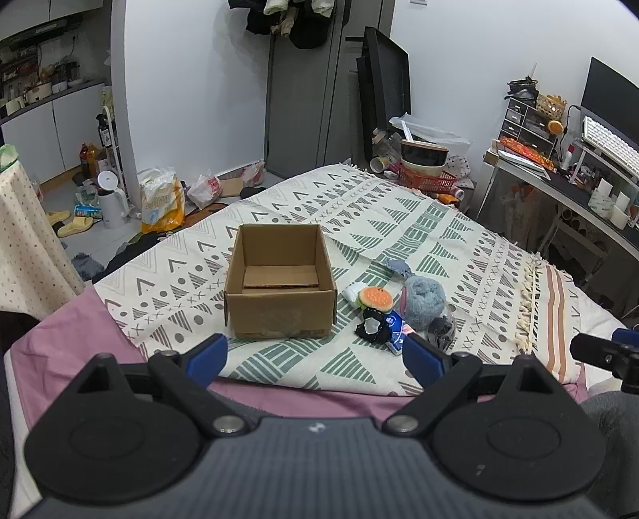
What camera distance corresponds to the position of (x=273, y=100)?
1.657 metres

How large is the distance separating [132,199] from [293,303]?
149.3 centimetres

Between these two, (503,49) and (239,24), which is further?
(239,24)

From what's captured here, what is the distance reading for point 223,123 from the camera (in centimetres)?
152.2

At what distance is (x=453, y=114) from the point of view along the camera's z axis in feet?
3.492

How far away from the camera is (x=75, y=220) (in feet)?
4.142

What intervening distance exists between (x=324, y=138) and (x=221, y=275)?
1.281m

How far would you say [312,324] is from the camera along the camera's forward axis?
1.406 feet

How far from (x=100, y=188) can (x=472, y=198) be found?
5.560 ft

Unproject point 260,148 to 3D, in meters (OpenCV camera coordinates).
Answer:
(-0.373, -0.788, 1.856)

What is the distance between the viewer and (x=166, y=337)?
1.445 ft

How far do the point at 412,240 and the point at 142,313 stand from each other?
1.992 feet

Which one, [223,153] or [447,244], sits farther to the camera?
[223,153]

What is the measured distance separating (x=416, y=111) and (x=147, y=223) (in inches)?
54.55

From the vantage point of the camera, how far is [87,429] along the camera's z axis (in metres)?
0.045

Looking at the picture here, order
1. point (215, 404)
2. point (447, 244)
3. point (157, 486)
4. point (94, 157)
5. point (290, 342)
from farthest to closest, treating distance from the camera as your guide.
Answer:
point (94, 157)
point (447, 244)
point (290, 342)
point (215, 404)
point (157, 486)

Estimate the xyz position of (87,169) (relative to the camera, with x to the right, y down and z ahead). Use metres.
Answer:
(-1.776, -0.754, 1.706)

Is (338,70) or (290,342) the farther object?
(338,70)

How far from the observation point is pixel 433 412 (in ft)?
0.205

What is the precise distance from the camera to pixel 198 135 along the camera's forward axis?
1427 mm

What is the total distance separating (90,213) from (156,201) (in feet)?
1.713

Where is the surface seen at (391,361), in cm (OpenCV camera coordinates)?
(11.5, 14.7, 42.9)

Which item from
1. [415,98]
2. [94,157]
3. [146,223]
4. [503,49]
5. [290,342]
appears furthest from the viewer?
[94,157]
